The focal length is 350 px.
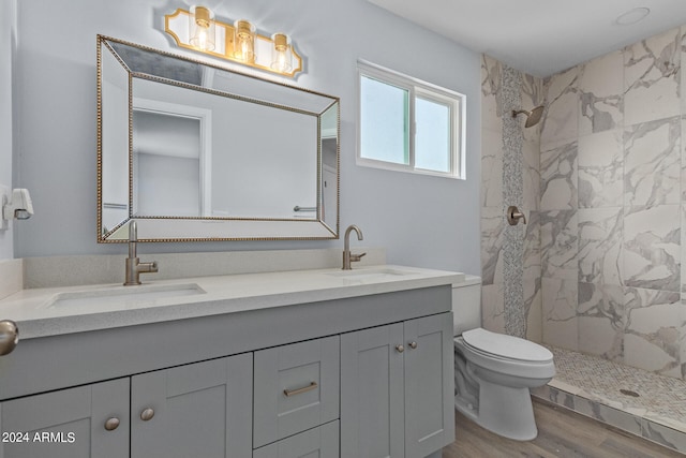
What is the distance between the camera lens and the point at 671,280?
7.93ft

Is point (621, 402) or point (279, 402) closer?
point (279, 402)

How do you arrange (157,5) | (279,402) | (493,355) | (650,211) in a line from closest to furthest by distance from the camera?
(279,402)
(157,5)
(493,355)
(650,211)

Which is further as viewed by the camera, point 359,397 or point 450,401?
point 450,401

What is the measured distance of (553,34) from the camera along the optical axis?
245 cm

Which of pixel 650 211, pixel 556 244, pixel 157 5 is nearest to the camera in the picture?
pixel 157 5

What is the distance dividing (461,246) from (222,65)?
1900 mm

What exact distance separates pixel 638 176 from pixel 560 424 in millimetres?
1862

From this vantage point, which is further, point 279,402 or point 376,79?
point 376,79

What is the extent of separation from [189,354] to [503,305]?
2.51 metres

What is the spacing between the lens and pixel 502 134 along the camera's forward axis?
282cm

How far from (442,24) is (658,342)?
2665 mm

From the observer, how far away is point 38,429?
796mm

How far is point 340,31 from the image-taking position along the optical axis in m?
1.96

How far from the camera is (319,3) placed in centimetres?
189

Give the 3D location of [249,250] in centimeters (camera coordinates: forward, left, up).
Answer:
(168, 45, -10)

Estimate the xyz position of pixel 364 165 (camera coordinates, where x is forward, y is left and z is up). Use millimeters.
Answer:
(2072, -130, 375)

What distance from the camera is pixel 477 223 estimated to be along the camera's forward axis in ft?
8.68

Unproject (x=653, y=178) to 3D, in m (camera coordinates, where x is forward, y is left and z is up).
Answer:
(2.50, -2.22, 0.36)

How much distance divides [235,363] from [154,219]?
2.45ft

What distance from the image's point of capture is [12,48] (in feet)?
3.89

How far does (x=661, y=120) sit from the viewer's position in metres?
2.47

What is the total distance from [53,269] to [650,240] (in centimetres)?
349
